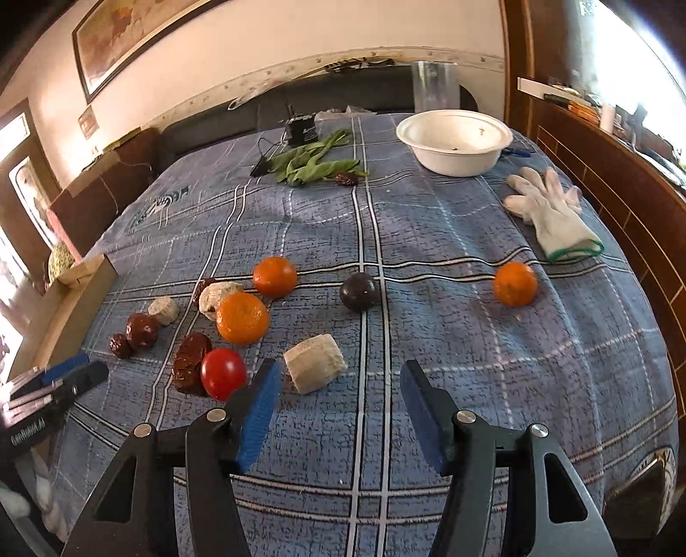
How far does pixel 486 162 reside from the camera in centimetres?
23.4

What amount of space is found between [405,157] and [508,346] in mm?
282

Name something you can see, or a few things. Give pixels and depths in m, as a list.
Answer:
- tomato [223,372]: 0.134 m
- big orange [242,318]: 0.155 m
- white bowl [454,142]: 0.294 m
- dark plum [359,291]: 0.167 m
- lone orange [514,283]: 0.140 m

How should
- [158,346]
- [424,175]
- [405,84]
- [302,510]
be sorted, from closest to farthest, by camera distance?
[302,510], [158,346], [424,175], [405,84]

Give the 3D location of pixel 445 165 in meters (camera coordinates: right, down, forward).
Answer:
(0.120, -0.146, 0.253)

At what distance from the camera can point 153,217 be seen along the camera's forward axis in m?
0.354

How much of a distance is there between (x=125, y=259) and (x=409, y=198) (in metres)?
0.389

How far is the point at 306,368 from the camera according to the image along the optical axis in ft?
0.428

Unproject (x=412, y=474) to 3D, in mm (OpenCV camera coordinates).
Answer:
(37, 88, 105)

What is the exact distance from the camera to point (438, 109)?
0.321 m

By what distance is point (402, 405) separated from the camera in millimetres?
131

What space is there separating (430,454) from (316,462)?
2.98 inches

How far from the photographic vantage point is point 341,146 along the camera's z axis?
0.382m

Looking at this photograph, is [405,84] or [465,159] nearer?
[465,159]

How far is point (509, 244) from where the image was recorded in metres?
0.179

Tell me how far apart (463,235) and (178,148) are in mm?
1700

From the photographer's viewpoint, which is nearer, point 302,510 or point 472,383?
point 302,510

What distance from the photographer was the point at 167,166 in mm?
1261
